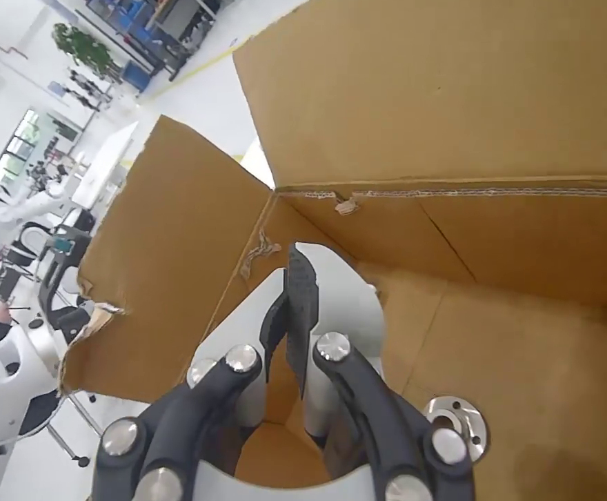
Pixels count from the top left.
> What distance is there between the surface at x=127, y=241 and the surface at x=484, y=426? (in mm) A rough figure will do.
318
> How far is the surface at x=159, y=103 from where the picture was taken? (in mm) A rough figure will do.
4890
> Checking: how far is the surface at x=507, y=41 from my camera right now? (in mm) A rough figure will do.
142
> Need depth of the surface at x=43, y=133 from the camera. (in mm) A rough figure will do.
5869
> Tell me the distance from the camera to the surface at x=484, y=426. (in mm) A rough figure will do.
251
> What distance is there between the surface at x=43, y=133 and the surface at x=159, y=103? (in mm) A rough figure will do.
2823
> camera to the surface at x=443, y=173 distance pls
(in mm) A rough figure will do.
195
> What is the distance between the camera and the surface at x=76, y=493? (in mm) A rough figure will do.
1779
